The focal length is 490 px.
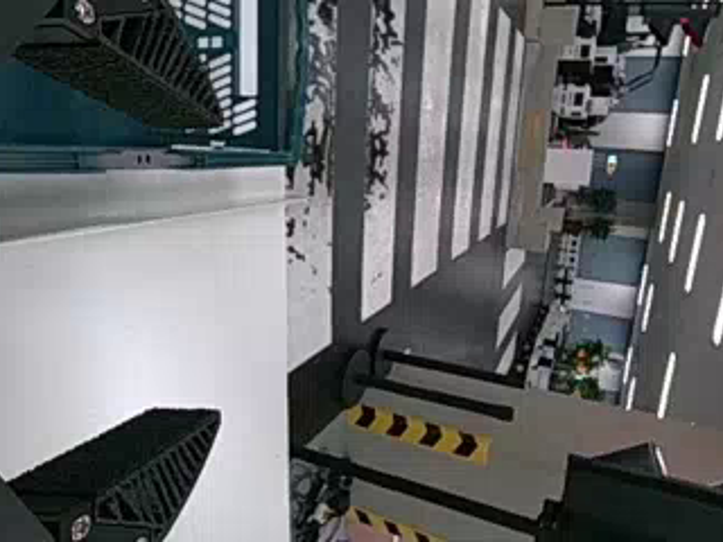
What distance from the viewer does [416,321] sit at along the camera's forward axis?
365.3 centimetres

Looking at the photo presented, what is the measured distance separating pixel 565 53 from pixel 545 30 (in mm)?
2610

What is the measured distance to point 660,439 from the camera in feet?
8.240

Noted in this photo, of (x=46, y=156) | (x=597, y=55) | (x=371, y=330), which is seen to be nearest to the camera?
(x=46, y=156)

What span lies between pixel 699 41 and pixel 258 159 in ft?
21.335

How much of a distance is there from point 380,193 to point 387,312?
792 millimetres

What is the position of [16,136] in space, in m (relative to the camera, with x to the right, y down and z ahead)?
(-0.250, -0.099, 0.378)

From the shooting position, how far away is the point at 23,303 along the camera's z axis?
1.319ft

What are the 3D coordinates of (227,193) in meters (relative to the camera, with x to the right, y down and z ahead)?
(-0.152, -0.090, 0.576)

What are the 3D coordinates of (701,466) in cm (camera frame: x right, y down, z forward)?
(169.5, 97.8, 228.6)

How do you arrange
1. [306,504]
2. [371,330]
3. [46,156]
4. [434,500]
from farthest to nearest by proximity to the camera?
[371,330]
[306,504]
[434,500]
[46,156]

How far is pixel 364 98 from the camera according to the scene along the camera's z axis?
2.415 meters

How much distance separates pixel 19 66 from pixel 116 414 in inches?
12.17

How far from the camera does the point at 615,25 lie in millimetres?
8332

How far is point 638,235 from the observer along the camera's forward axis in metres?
13.834

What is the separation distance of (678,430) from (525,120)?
4.787 metres

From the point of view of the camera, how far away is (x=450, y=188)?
3869 millimetres

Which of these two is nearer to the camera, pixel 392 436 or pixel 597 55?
pixel 392 436

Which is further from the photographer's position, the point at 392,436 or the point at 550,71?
the point at 550,71

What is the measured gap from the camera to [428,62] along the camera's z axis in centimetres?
305.9

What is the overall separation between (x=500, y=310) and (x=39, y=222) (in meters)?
6.874

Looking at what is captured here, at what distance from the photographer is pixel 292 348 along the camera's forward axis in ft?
7.194

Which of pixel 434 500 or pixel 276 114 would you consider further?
pixel 434 500
